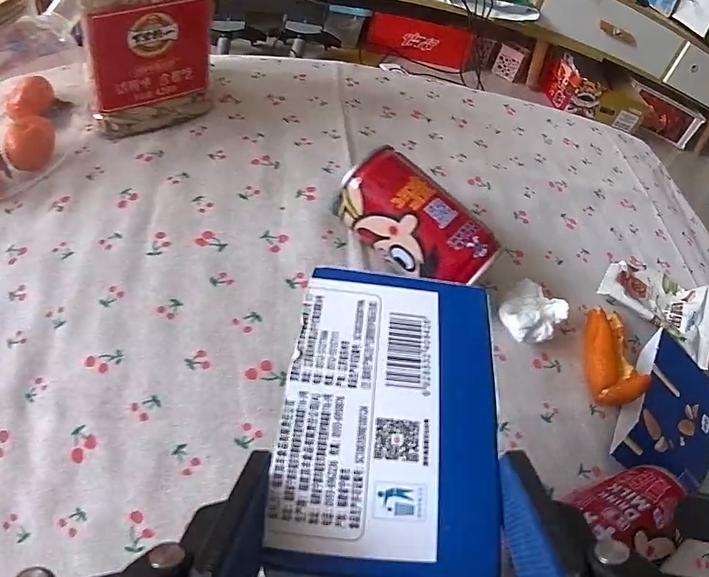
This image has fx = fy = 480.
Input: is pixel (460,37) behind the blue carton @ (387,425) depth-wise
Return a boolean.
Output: true
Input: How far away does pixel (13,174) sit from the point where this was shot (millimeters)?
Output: 253 mm
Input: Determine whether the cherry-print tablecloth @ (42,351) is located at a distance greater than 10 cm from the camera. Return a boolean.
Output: true
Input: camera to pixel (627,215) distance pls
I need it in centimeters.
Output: 36.8 cm
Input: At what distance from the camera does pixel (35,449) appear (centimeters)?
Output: 16.7 cm
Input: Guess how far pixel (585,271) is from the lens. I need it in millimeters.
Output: 309 mm
